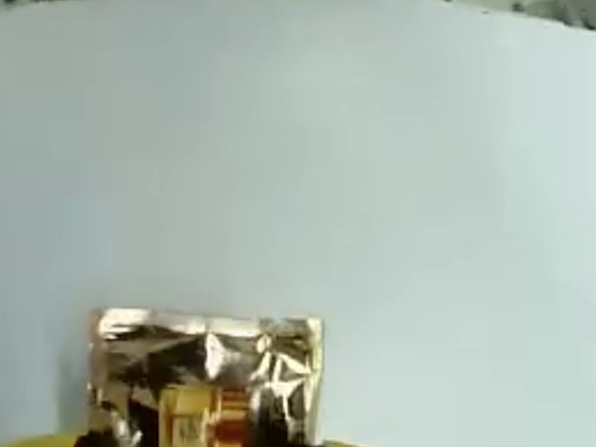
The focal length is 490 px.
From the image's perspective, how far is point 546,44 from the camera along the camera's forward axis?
35.4cm

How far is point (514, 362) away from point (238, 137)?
16.0 cm

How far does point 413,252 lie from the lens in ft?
0.680

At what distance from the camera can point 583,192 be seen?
26.0 centimetres

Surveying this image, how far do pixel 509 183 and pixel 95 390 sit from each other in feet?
0.735

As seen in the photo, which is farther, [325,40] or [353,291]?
[325,40]

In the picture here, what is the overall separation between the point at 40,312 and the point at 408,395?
140mm

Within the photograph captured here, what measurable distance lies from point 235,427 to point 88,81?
0.188m

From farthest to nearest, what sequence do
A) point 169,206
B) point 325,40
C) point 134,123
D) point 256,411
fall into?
point 325,40 → point 134,123 → point 169,206 → point 256,411

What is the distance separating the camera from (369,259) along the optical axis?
0.658 feet

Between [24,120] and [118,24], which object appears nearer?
[24,120]

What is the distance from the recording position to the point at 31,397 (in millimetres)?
139

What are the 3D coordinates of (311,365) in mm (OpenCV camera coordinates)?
(5, 37, 125)

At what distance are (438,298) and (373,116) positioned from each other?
0.102 meters

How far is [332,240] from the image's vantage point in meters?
0.201

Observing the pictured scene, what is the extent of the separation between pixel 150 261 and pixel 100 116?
0.271 ft

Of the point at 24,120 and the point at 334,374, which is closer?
the point at 334,374

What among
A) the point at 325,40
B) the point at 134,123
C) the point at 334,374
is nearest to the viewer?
the point at 334,374

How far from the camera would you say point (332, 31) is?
0.287 meters

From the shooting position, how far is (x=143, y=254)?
0.179 meters

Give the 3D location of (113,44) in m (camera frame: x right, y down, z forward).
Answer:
(-0.098, -0.100, 0.243)

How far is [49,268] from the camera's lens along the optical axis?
166 millimetres

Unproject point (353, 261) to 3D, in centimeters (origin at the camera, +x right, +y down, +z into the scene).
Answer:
(2.3, 1.5, 19.8)
